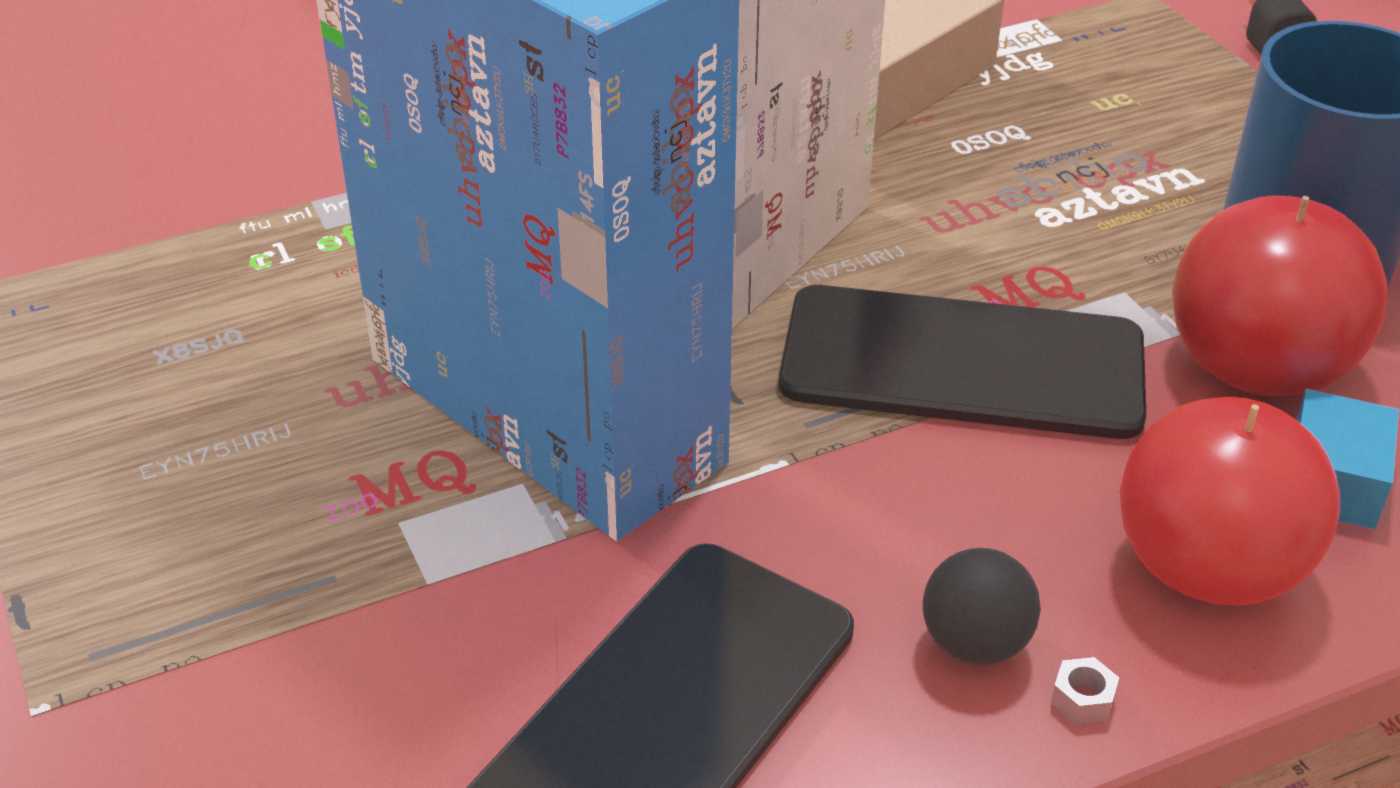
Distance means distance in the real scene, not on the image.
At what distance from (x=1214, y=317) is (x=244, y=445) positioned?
37.9 centimetres

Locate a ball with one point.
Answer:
(981, 606)

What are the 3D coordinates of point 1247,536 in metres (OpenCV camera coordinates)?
(0.182, 0.047, 0.579)

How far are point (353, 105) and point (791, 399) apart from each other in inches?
8.12

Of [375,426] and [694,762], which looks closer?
[694,762]

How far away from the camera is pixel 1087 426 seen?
0.683 metres

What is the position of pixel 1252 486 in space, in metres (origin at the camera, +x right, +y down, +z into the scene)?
(0.183, 0.031, 0.579)

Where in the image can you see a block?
(1355, 450)

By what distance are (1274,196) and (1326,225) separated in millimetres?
30

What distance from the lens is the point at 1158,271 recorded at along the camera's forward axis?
0.768m

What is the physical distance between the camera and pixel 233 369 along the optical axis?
715 mm

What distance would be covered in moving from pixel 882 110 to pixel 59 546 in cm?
42.3

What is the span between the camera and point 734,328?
0.736 m

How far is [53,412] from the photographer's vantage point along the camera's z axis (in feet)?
2.279

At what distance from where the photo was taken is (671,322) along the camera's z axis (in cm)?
60.0

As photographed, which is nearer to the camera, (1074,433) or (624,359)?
(624,359)

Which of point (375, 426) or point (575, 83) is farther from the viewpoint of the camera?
point (375, 426)

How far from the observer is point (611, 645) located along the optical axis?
1.956ft

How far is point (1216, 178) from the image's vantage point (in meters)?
0.822
